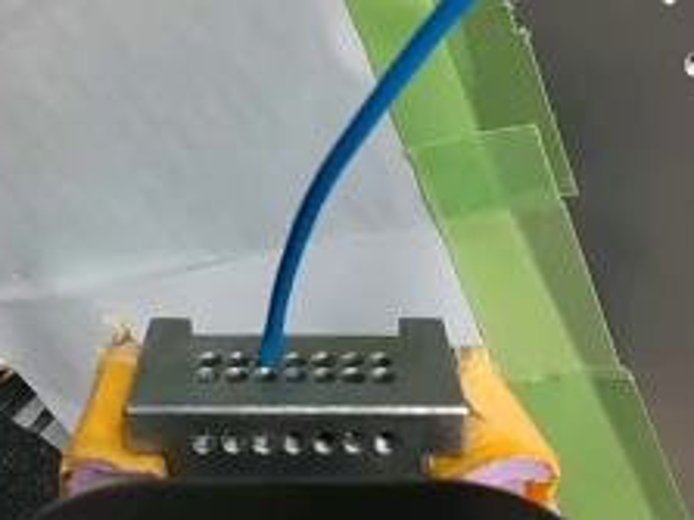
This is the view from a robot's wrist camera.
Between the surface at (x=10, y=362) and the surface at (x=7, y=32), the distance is 204 millimeters.
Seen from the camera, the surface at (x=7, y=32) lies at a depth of 311 millimeters.
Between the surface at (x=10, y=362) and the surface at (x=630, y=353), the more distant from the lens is the surface at (x=10, y=362).
